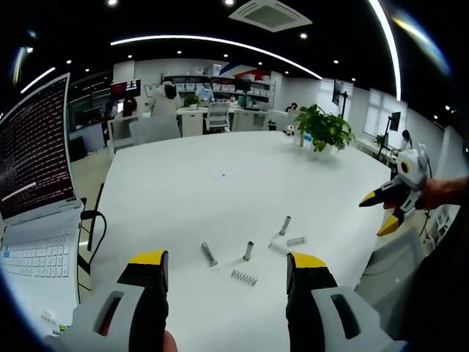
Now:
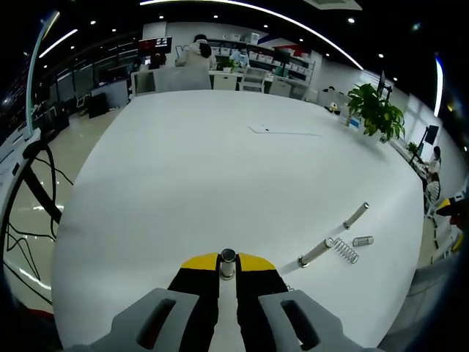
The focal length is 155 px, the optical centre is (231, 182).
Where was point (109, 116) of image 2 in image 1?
[89, 161]
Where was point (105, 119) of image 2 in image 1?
[85, 164]
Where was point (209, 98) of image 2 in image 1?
[178, 148]
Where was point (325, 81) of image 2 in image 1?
[288, 98]
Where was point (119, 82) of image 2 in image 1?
[94, 125]
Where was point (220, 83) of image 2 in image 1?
[188, 122]
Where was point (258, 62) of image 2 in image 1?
[222, 93]
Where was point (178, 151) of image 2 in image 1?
[163, 202]
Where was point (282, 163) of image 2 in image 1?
[233, 199]
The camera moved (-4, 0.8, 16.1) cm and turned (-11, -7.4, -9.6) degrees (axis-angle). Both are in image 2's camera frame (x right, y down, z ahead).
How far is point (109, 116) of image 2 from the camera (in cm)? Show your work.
In image 1: (89, 161)
Lens distortion: too large to triangulate
Depth by eye: about 264.0 cm
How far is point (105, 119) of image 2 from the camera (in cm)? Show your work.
In image 1: (85, 164)
Lens distortion: too large to triangulate
Depth by eye: about 251.3 cm
